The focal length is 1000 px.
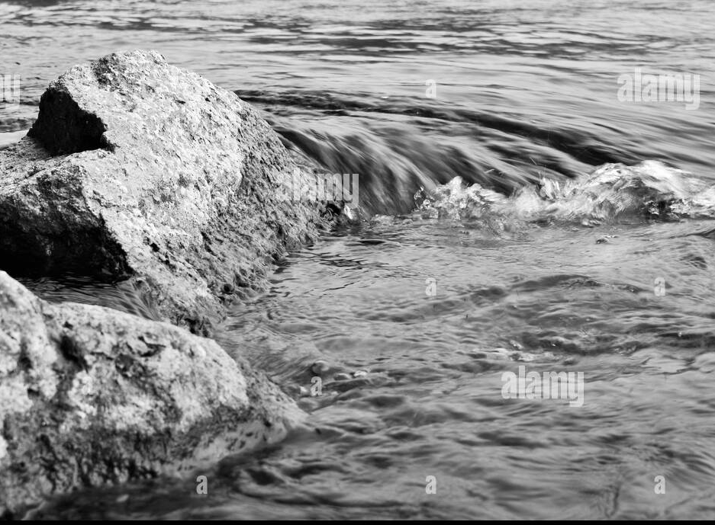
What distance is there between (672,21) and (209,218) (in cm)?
956

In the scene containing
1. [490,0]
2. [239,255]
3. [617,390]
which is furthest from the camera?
[490,0]

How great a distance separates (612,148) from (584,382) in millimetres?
3845

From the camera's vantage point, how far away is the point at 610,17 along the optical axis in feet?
43.7

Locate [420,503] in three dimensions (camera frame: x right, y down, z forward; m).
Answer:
(0.20, 0.77, 3.27)

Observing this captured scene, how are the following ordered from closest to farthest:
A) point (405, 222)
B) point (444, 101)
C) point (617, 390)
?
point (617, 390)
point (405, 222)
point (444, 101)

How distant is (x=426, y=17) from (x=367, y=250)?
28.4 feet

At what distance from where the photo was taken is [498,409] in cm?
385

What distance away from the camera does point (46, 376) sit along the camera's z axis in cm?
312

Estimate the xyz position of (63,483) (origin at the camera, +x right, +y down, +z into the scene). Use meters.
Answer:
(-0.91, 0.68, 3.10)

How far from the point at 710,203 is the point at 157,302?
12.3 ft

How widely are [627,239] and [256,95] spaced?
3988 mm

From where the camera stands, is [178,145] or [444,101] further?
[444,101]

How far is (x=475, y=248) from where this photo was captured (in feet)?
18.8

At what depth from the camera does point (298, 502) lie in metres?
3.25

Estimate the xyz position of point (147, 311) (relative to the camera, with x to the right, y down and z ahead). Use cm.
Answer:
(-89, 21, 425)

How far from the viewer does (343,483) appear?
11.0ft

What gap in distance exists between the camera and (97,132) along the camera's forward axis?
5.02 meters

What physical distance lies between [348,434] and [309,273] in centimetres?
175

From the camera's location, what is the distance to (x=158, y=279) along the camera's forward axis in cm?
441

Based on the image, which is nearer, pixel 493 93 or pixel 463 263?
pixel 463 263

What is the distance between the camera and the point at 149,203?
186 inches

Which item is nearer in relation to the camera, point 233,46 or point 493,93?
point 493,93
